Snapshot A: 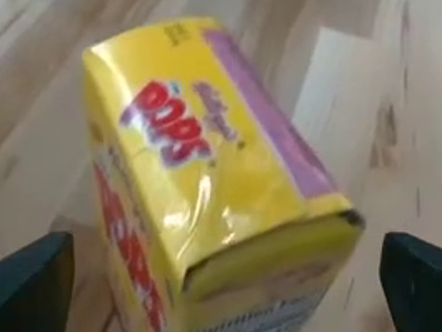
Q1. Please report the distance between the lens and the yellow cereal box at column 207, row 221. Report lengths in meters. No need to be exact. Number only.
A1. 0.11

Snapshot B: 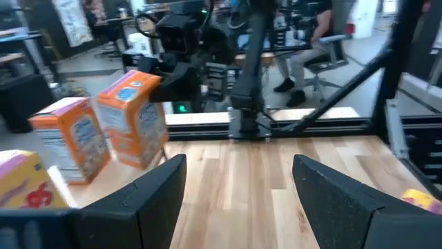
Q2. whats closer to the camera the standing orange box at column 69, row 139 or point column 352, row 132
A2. standing orange box at column 69, row 139

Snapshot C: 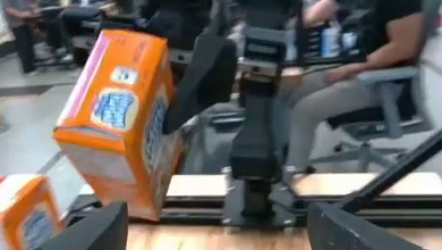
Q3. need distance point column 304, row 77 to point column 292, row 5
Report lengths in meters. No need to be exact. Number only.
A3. 1.31

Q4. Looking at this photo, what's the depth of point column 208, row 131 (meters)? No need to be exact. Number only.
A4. 2.92

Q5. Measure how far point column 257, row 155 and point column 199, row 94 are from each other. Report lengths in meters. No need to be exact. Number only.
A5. 0.35

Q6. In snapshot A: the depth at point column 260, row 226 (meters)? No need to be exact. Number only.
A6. 0.11

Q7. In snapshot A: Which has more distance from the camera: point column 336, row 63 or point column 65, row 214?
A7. point column 336, row 63

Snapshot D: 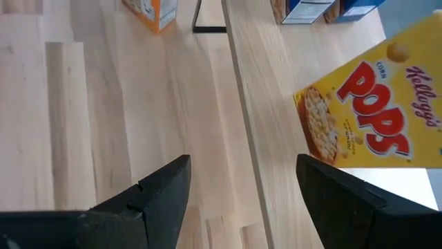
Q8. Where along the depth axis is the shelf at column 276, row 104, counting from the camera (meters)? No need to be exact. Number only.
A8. 0.21

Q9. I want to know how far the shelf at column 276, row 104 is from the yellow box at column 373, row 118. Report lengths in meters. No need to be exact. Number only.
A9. 0.08

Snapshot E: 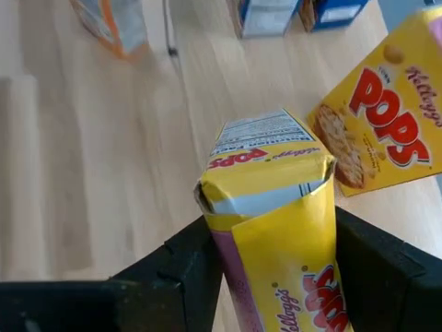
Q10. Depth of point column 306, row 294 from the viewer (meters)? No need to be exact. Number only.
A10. 0.08

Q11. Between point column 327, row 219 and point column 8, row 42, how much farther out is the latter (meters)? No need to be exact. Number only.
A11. 0.30

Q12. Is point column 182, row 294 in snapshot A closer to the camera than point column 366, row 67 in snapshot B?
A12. yes

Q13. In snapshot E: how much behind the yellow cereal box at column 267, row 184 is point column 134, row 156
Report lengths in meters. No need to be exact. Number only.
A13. 0.29

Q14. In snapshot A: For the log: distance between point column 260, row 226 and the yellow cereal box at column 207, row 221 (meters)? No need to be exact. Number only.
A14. 0.01

